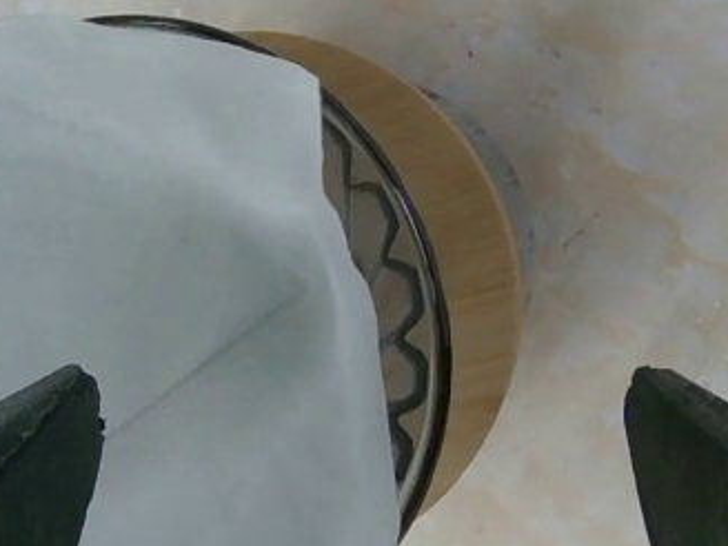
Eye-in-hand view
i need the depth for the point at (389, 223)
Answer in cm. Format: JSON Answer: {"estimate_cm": 15.3}
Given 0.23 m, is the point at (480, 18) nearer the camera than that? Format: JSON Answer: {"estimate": false}
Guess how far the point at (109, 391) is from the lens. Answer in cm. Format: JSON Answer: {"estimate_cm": 14.9}
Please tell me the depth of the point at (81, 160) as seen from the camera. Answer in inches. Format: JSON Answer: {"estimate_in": 5.6}
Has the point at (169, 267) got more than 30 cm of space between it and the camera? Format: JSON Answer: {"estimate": false}
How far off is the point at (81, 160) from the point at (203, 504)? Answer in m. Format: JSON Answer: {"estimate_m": 0.054}
